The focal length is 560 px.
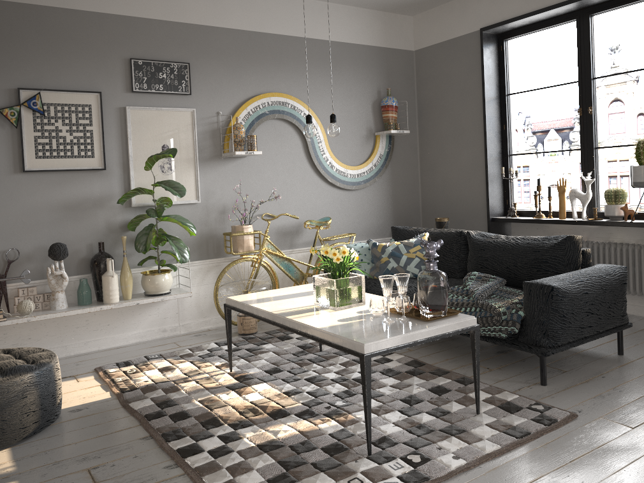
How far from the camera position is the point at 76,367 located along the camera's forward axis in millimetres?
4035

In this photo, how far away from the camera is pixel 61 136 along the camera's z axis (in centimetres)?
418

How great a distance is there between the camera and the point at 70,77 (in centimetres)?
420

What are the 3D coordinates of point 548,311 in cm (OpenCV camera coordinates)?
(127, 39, 321)

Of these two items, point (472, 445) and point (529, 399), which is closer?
point (472, 445)

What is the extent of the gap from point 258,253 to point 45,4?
8.38 ft

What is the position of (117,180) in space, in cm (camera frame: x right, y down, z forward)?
(-163, -48, 445)

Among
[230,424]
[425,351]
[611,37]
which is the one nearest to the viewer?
[230,424]

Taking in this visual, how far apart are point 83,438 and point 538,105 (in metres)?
41.5

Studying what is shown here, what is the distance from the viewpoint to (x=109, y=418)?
3.10 m

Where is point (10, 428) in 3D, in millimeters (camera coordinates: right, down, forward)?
(-1496, 896, 2777)

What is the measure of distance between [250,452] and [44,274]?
2473 millimetres

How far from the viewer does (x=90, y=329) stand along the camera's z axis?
4412mm

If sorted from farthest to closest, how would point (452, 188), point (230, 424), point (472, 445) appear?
point (452, 188), point (230, 424), point (472, 445)

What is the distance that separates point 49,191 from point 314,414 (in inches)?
104

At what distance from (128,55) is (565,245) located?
3565 millimetres

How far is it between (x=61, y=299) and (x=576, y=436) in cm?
340

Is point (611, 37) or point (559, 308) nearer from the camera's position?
point (559, 308)

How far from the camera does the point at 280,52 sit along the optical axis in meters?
5.18

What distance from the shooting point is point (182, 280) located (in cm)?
480

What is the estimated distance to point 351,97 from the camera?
18.6 ft

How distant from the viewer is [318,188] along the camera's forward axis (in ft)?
18.1
